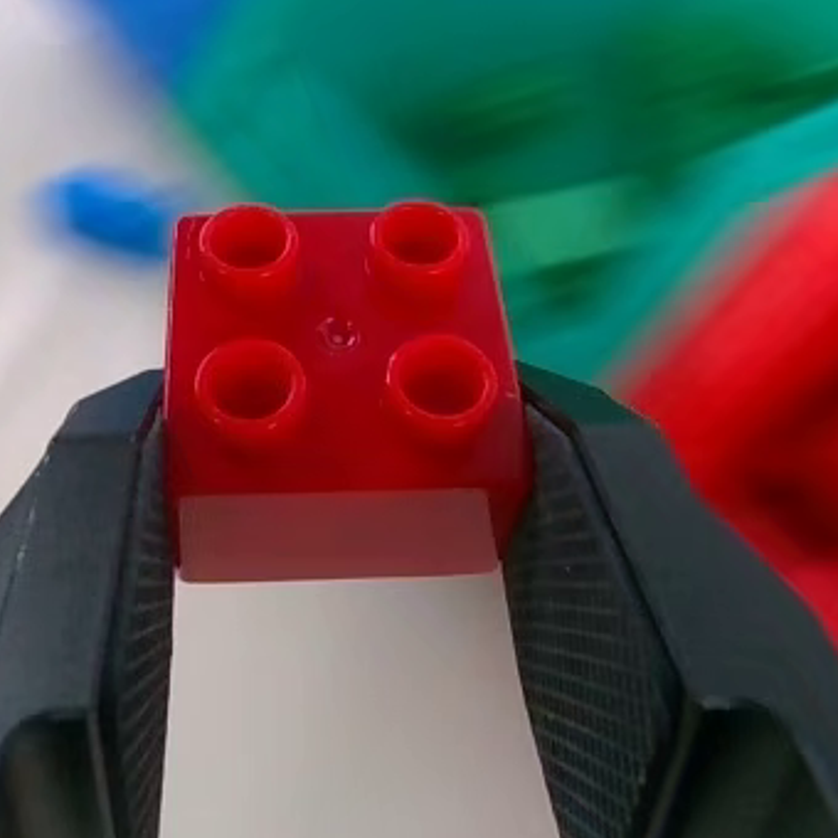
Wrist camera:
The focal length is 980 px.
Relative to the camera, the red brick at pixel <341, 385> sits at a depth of 8.6 cm.
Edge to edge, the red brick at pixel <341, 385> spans 3.1 cm.
